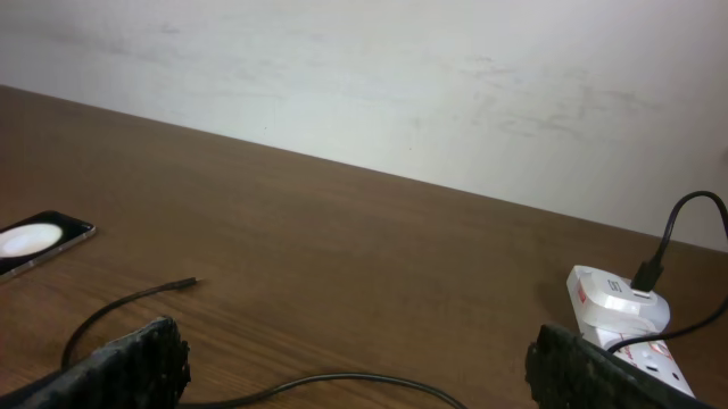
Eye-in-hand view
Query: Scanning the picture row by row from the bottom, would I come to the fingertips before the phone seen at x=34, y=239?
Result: Yes.
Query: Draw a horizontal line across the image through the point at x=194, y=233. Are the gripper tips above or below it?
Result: Below.
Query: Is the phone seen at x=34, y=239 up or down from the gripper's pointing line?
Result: Down.
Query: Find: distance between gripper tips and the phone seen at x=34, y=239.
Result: 42.5 cm.
